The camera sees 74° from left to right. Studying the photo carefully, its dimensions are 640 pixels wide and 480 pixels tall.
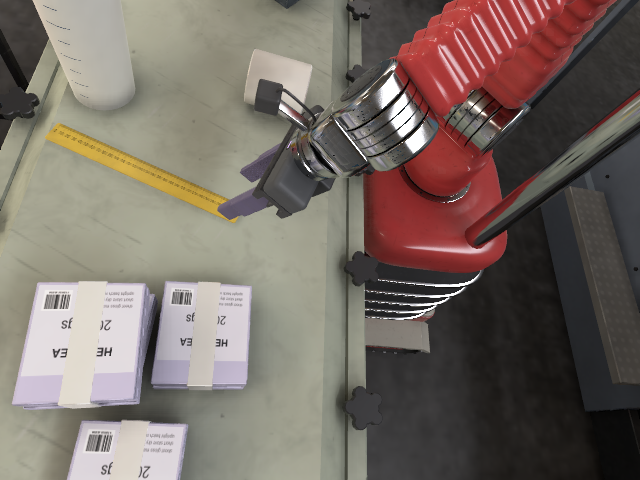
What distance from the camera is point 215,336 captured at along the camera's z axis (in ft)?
1.744

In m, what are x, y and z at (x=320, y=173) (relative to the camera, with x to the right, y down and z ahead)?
(0.001, -0.070, 0.446)

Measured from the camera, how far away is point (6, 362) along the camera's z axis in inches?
20.16

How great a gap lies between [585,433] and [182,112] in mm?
1859

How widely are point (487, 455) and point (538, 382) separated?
38.0 centimetres

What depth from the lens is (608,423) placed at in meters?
1.596

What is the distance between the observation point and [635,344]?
144.8 cm

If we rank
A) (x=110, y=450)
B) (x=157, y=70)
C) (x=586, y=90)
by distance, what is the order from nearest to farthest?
(x=110, y=450) < (x=157, y=70) < (x=586, y=90)

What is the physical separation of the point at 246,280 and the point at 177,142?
26.0 cm

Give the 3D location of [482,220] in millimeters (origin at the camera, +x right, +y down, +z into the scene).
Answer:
(317, -38, 829)

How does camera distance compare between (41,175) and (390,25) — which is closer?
(41,175)

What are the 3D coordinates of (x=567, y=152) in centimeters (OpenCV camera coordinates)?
(36.7, -13.0, 63.2)

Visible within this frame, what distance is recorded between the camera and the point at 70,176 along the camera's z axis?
0.627 meters

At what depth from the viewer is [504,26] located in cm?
36.3

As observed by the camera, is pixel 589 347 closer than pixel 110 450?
No

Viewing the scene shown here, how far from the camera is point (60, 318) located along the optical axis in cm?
45.4

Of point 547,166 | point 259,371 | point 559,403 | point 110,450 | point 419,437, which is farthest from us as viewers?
point 559,403

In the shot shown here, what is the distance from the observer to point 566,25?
21.96 inches

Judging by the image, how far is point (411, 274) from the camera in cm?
108.4

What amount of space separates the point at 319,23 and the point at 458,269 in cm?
59.9

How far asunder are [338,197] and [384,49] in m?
1.878

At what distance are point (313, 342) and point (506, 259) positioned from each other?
5.160ft

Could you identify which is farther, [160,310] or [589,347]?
[589,347]
